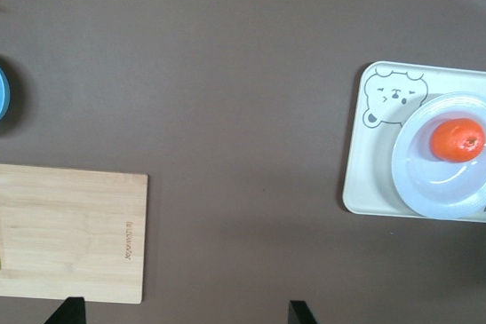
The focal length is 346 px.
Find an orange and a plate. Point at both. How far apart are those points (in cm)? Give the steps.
Orange: at (456, 140), depth ≈ 55.7 cm
Plate: at (419, 181), depth ≈ 62.4 cm
Offset in the image plane ≈ 6.8 cm
Depth offset = 62.4 − 55.7 = 6.7 cm
Total distance = √(offset in the image plane² + depth offset²) = √(6.8² + 6.7²) = 9.5 cm
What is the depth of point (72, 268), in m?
0.606
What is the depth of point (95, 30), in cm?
54.9
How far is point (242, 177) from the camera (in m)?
0.606
